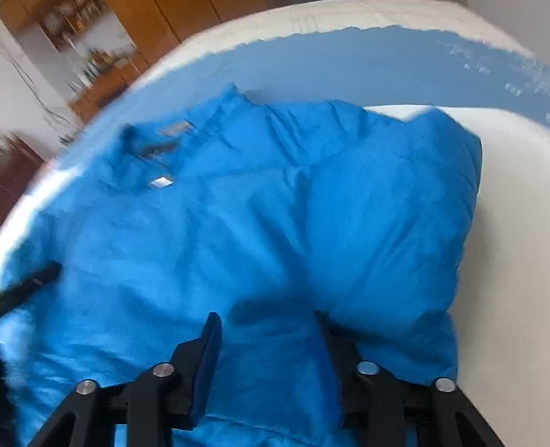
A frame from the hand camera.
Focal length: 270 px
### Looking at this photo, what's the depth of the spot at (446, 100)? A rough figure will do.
19 centimeters, roughly.

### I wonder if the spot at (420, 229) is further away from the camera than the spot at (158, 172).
no

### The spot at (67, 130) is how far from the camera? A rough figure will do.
The camera is 205 centimeters from the spot at (67, 130).

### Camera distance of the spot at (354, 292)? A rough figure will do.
It's about 11 centimeters away.

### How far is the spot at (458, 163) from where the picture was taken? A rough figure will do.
About 10 centimeters.

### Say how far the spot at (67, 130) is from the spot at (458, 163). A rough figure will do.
Somewhere around 311 centimeters.

